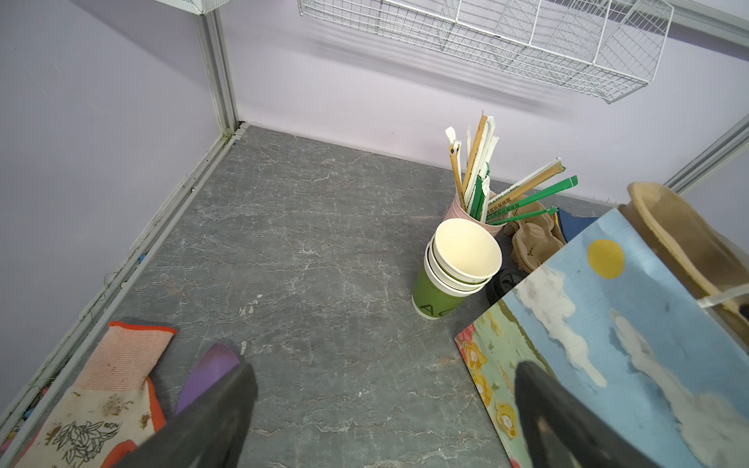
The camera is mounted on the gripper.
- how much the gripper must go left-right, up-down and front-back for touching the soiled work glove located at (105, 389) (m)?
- left 0.287 metres, then down 0.177 metres, then forward 0.121 metres
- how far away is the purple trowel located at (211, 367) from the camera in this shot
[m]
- roughly 0.310 metres
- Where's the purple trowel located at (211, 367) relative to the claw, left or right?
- left
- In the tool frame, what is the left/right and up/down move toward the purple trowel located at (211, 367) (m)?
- left 0.196 metres, then down 0.185 metres
